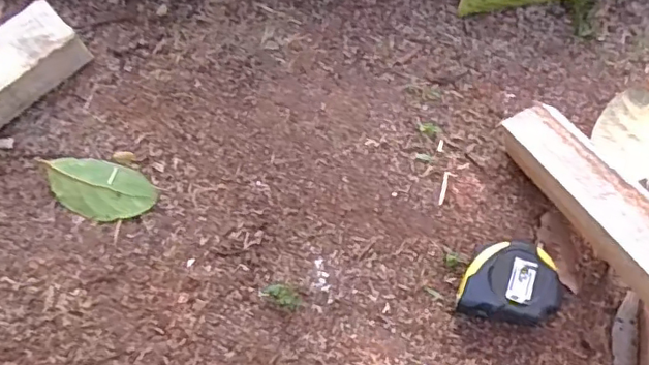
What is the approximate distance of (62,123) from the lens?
0.58 meters

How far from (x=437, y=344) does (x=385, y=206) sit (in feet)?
0.41

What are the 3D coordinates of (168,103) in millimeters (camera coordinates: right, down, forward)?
(-143, -73, 578)

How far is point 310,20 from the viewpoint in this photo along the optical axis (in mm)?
604

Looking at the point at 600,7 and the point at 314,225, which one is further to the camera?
the point at 600,7

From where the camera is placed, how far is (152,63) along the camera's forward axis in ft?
1.95

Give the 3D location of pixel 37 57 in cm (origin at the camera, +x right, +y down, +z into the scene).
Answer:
(-25.0, -11.0, 55.6)

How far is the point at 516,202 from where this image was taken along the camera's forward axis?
52.9 centimetres

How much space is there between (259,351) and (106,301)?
13.4 centimetres

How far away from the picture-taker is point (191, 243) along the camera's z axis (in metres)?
0.54

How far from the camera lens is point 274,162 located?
0.56 metres

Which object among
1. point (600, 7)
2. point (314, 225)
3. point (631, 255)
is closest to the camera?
point (631, 255)

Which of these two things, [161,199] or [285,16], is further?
[285,16]

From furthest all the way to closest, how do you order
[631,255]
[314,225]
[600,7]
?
[600,7]
[314,225]
[631,255]

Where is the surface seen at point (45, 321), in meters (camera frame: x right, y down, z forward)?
(-0.223, 0.111, 0.513)

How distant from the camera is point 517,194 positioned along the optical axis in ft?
1.74

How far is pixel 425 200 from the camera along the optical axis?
53.9 cm

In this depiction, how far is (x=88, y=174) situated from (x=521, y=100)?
0.40 metres

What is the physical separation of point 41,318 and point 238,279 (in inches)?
6.19

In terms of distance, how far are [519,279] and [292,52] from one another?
29.9 centimetres

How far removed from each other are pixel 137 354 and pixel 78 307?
64 millimetres

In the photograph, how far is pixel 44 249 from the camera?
21.14 inches
